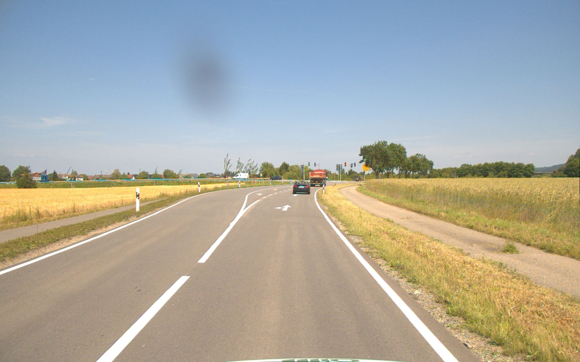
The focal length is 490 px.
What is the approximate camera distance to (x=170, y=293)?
6.40m

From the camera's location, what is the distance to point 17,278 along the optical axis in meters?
7.23

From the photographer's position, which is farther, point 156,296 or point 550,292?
point 550,292

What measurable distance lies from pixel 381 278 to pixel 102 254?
17.7 ft

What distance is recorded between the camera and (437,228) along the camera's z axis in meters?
16.9

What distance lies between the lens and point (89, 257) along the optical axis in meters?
9.06

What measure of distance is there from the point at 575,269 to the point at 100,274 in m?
8.78

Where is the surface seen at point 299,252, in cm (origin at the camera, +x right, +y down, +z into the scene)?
(11, 146, 1011)

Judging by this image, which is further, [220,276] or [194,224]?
[194,224]

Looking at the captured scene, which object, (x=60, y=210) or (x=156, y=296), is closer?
(x=156, y=296)

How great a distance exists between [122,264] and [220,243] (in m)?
3.09

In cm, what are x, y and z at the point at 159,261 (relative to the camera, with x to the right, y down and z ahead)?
(-243, 144, 877)

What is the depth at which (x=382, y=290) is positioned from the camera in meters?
6.75

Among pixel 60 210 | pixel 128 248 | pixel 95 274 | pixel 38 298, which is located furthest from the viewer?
pixel 60 210

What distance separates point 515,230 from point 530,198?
3583 mm

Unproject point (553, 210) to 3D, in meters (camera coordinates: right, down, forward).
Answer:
(8.68, 1.02, 16.38)

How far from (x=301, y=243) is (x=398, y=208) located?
17.2 m

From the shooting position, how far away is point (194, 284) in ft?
22.7

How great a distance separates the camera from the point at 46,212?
92.8 feet

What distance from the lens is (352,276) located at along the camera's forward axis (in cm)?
767

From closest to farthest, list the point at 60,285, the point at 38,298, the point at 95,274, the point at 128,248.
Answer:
the point at 38,298
the point at 60,285
the point at 95,274
the point at 128,248

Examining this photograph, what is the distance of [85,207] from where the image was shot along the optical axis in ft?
117

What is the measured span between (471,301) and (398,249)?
4.56 meters
